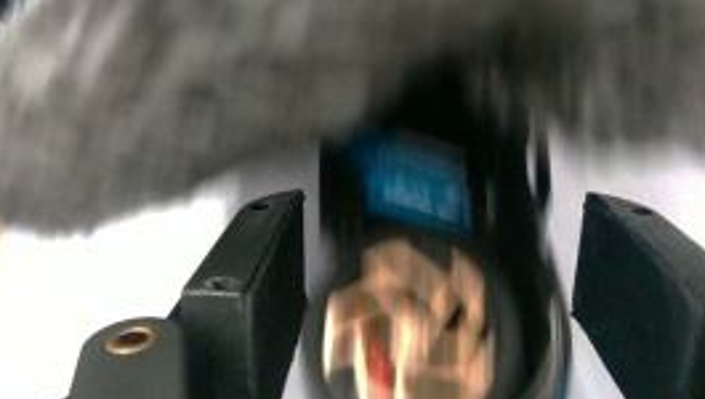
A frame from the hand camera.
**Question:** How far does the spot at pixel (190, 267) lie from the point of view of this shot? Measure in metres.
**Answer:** roughly 0.137 metres

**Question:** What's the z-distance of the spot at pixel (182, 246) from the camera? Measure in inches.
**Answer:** roughly 5.5 inches

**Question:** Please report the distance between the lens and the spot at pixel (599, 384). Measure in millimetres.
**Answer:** roughly 106 millimetres

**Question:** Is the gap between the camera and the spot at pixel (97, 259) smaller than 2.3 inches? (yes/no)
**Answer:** no

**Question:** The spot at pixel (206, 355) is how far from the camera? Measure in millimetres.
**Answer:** roughly 68 millimetres

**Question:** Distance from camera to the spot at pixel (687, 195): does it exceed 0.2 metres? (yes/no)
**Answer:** no

